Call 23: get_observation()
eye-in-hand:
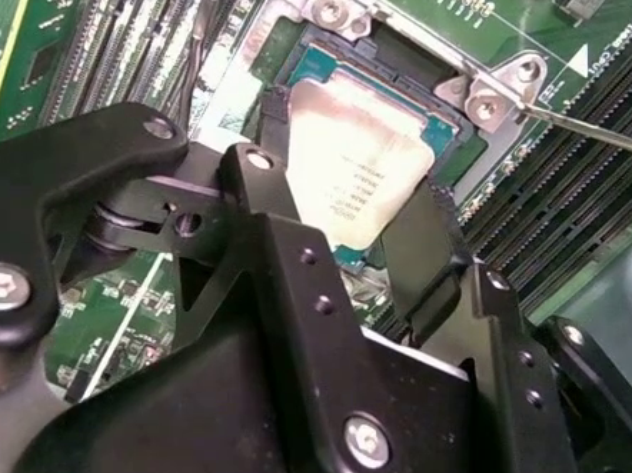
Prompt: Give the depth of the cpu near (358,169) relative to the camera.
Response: 153 millimeters

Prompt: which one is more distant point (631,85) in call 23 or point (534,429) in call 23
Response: point (631,85) in call 23

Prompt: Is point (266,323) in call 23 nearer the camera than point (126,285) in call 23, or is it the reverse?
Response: point (266,323) in call 23

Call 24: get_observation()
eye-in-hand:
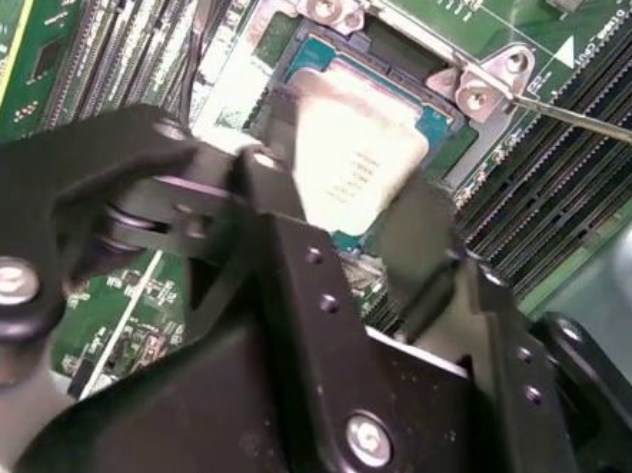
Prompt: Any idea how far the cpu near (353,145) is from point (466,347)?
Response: 72 millimeters

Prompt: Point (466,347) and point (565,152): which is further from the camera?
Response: point (565,152)

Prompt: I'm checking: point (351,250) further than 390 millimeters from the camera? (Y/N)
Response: N

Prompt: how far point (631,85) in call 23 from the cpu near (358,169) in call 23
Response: 72 millimeters

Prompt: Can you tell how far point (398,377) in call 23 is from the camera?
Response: 84 millimeters

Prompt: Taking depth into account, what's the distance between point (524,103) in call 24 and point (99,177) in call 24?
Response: 107 millimeters

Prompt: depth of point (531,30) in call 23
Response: 137 millimeters

